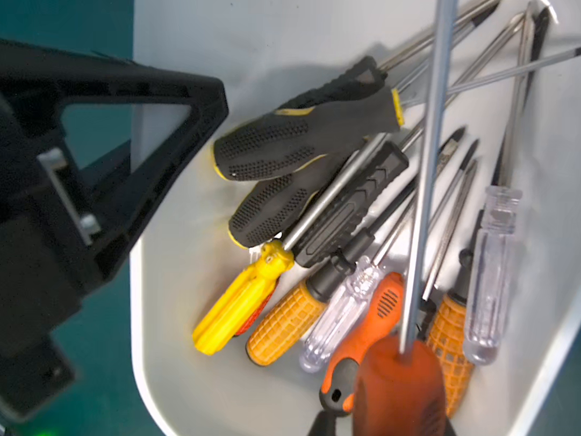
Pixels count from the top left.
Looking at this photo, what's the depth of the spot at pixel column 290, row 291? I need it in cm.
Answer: About 19.4 centimetres.
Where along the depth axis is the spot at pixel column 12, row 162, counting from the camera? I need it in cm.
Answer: About 8.8 centimetres.
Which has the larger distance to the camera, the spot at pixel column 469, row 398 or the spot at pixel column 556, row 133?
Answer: The spot at pixel column 469, row 398.
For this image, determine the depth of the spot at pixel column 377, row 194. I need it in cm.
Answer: About 16.5 centimetres.
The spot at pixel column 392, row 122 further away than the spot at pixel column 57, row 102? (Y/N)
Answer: Y.
